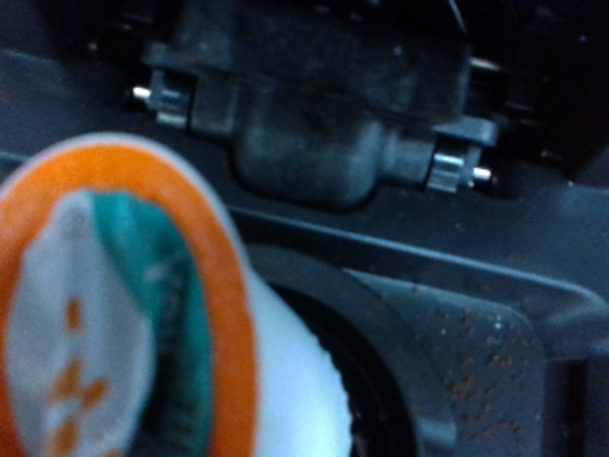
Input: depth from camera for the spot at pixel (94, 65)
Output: 0.094 metres.
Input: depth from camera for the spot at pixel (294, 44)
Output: 0.062 metres.
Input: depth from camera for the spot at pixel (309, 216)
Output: 0.087 metres.
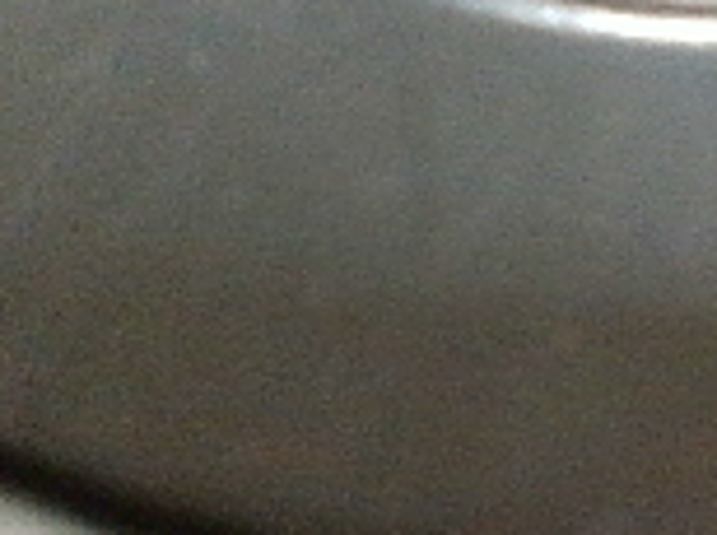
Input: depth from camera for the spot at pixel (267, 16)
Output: 0.062 metres.
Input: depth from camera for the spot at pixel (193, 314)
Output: 0.058 metres.
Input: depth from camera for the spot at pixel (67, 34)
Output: 0.062 metres.
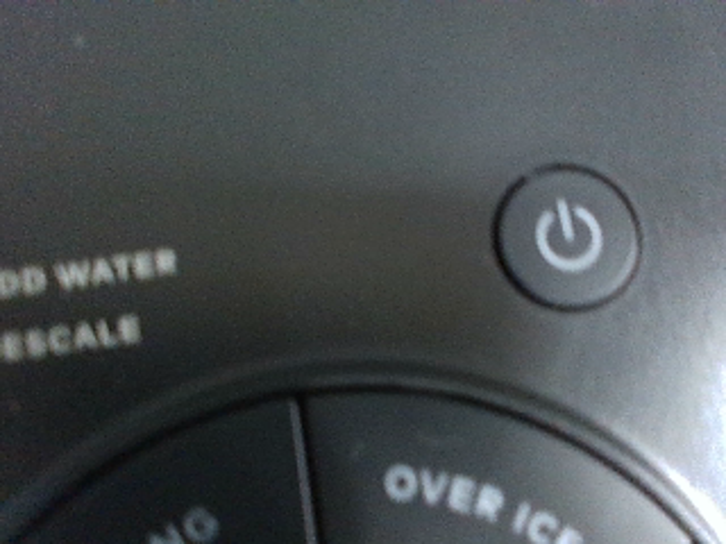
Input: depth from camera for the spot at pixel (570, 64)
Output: 0.060 metres.
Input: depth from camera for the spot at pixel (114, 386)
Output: 0.052 metres.
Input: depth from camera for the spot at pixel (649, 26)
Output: 0.062 metres.
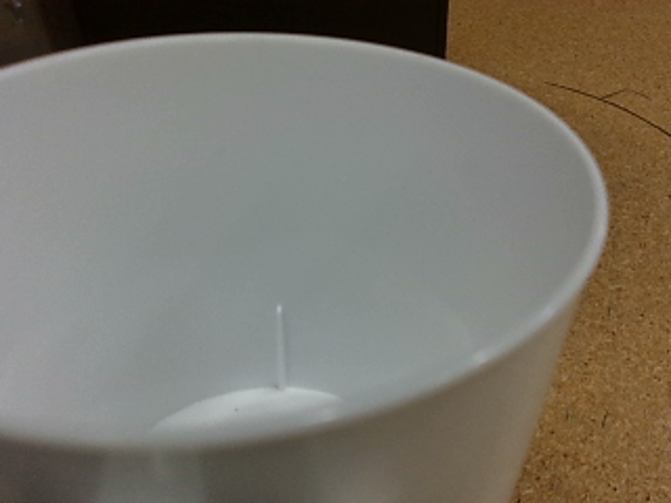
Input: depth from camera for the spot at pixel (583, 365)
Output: 0.255 metres.
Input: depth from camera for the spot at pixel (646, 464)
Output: 0.222 metres.
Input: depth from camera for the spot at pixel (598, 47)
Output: 0.476 metres.
